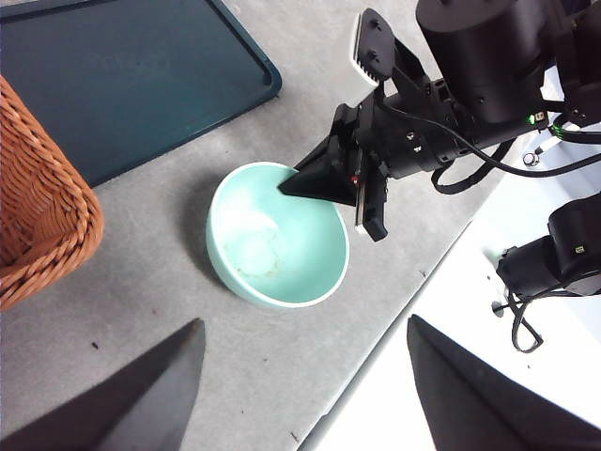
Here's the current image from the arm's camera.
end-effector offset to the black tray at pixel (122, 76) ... 162 millimetres left, 62 millimetres up and 291 millimetres forward.
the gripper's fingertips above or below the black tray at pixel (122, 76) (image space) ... Below.
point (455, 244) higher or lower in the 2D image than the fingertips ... Higher.
